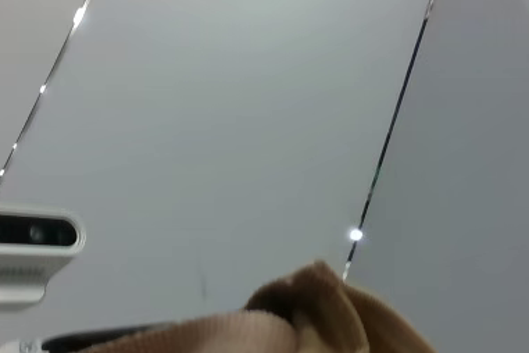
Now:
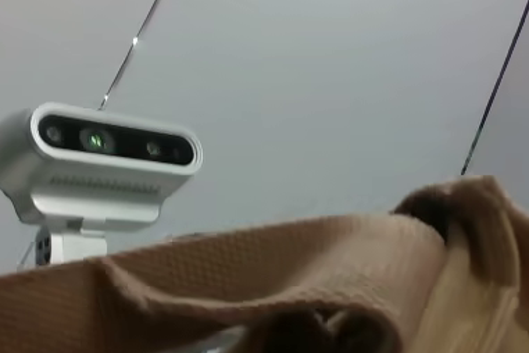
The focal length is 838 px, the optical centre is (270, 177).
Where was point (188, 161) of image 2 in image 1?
[71, 243]
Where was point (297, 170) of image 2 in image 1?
[200, 223]
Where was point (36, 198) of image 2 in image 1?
out of view
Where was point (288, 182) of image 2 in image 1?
[191, 236]
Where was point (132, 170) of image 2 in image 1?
[15, 255]
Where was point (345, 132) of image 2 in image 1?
[245, 184]
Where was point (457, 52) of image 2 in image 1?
[349, 103]
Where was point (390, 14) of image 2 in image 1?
[284, 70]
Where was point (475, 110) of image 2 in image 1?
[368, 157]
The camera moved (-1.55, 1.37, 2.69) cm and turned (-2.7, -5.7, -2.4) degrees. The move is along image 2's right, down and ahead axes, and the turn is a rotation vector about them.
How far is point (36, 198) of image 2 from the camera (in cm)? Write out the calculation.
Same point in image 1: out of view, so can't triangulate
Depth ≈ 29.6 cm
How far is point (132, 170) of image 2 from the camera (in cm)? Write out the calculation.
Same point in image 1: (15, 255)
Lens distortion: small
With the camera's turn undone = (15, 255) rotated by (2.7, 5.7, 2.4) degrees = (102, 205)
Disparity in y = 205 - 170 = 35 px
Pixels from centre = 205 - 177 = 28 px
Depth = (focal length × move down - pixels from centre × move ahead) / disparity = (838 × 1.37 - 28 × 2.69) / 35 = (1148.06 - 75.32) / 35 = 1072.74 / 35 = 30.6 cm
